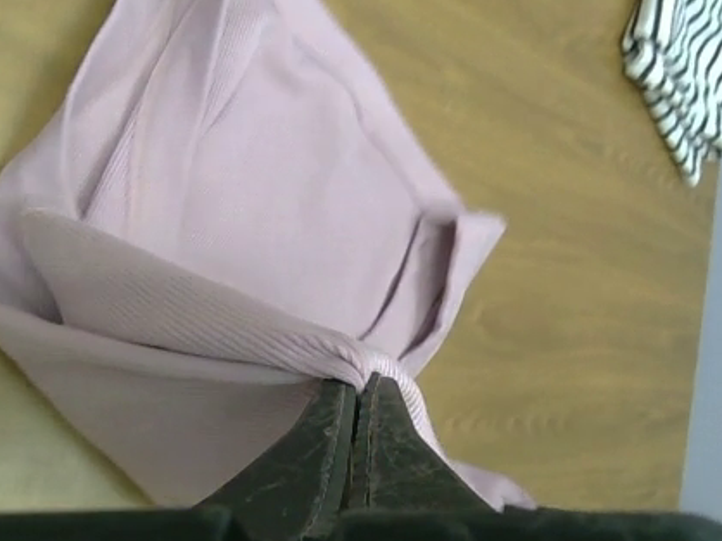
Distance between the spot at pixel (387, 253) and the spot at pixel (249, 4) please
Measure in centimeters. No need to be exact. 14 centimeters.
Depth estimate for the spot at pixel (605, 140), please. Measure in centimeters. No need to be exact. 52 centimeters.
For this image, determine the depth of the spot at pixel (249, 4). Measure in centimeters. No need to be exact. 30 centimeters.
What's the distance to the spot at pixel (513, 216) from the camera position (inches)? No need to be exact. 18 inches.
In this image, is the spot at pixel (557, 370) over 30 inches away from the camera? No.
